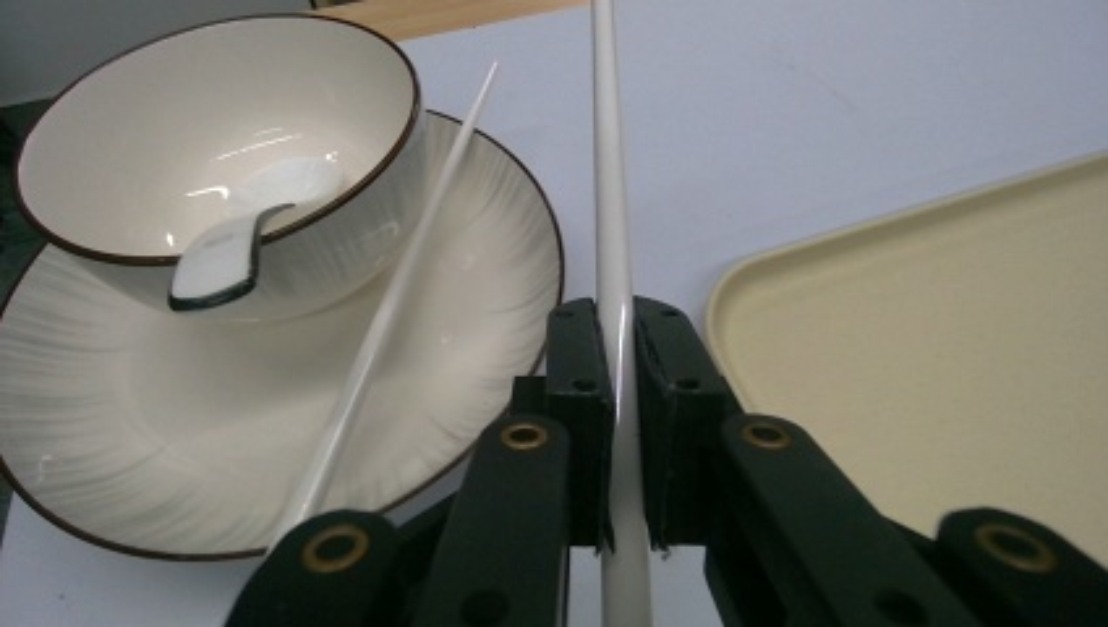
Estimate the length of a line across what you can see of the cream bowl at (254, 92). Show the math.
Physical size: about 11.2 cm
Opposite edges: (19, 167), (424, 167)
Apparent size = 424 - 19 = 405 px
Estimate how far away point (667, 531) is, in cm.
7.8
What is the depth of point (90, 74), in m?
0.18
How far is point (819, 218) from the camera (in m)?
0.24
